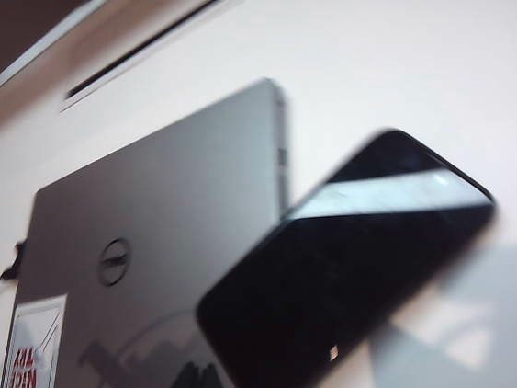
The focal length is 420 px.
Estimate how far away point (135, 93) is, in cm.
45.6
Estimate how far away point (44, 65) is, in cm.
64.5
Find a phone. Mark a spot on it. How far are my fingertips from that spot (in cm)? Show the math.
Where the fingertips would meet: at (202, 382), depth: about 9.6 cm
Phone: at (345, 267), depth: about 22.1 cm
Forward = object depth - fingertip depth = 22.1 - 9.6 = 12.5 cm
Right of the fingertips: about 6.4 cm
Down from the fingertips: about -1.2 cm
Total distance = sqrt(forward^2 + right^2 + down^2) = sqrt(12.5^2 + 6.4^2 + (-1.2)^2) = 14.1 cm
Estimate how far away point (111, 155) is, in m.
0.405
